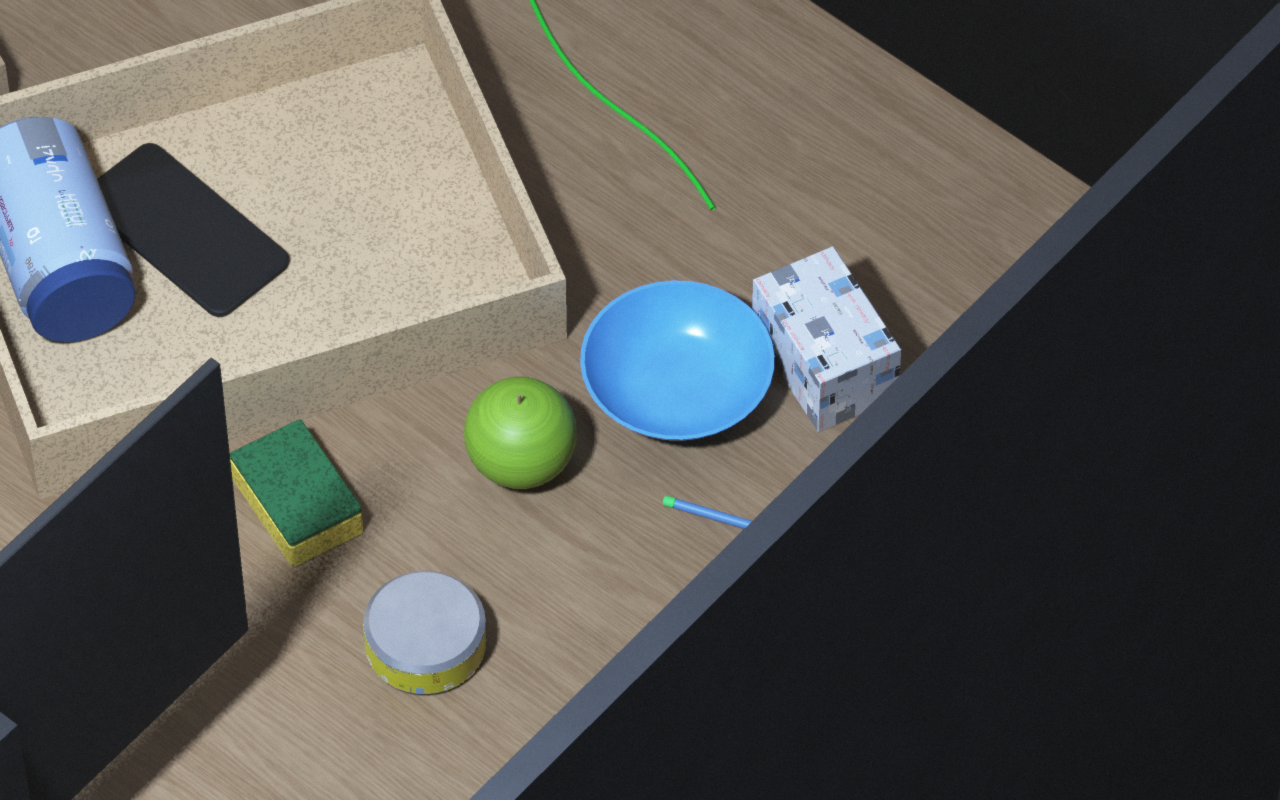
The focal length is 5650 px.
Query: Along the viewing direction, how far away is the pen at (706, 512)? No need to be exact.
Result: 13 feet.
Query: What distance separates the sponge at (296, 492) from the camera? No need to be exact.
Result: 13 feet.
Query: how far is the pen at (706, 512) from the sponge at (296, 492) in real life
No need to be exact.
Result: 1 foot.
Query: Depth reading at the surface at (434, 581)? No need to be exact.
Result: 13 feet.
